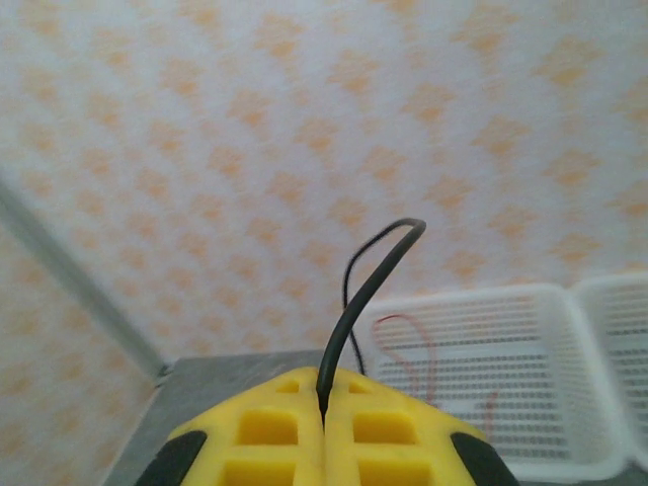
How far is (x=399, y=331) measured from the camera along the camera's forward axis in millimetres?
667

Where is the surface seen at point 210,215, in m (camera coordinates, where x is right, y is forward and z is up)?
(-0.188, 0.631, 0.039)

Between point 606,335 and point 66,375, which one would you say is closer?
point 606,335

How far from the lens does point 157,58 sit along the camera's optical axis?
0.492m

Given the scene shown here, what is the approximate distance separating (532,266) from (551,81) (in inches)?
10.20

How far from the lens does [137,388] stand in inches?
34.67

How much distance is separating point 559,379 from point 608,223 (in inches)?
8.67

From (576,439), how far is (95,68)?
76.6cm

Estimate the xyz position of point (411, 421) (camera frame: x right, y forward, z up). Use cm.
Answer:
(1.5, 6.8, -3.2)

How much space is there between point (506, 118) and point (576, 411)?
1.184 ft

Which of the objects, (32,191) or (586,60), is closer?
(586,60)

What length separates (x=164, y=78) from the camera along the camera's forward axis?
19.93 inches

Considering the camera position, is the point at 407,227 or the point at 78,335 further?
the point at 78,335

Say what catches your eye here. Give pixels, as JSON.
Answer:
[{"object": "black cable", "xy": [354, 304]}]

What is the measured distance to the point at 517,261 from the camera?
56.2 cm

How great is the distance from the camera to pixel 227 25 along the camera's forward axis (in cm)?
45.1

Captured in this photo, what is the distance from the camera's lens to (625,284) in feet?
1.735

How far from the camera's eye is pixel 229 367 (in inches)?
32.27
